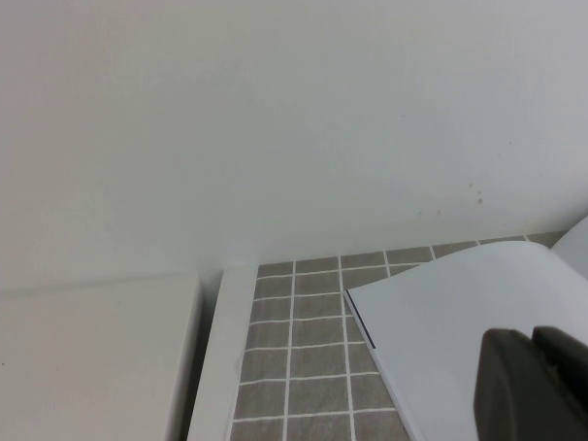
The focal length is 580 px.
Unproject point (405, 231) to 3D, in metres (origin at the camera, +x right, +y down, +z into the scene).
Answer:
(0.117, 0.012, 0.615)

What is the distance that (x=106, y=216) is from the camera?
1.943 ft

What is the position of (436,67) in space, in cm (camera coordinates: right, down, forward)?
(12.4, -13.3, 51.3)

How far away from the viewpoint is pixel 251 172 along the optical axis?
1.861ft

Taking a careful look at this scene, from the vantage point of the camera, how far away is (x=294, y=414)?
17.21 inches

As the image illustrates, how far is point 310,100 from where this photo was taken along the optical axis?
0.525 metres

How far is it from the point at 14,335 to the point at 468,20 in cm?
51.4

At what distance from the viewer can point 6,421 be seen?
47.3 cm

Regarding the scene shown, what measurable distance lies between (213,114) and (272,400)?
0.832 feet

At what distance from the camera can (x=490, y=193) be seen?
23.24 inches

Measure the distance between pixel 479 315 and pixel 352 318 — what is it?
0.110 meters

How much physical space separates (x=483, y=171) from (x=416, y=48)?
0.147 m

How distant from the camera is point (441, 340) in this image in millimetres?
481

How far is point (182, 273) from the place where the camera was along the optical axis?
641 mm

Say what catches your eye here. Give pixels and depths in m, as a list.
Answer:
- white ledge (220, 362): 0.503 m
